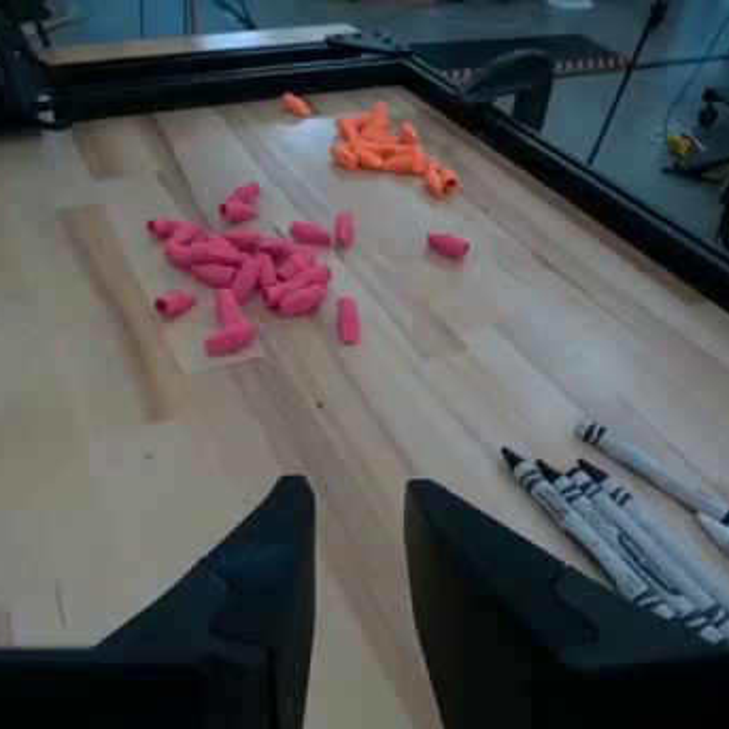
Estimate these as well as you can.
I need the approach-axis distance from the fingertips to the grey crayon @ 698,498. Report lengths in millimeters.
143mm.
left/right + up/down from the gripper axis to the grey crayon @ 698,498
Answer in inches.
Right 5.7in; down 3.2in.
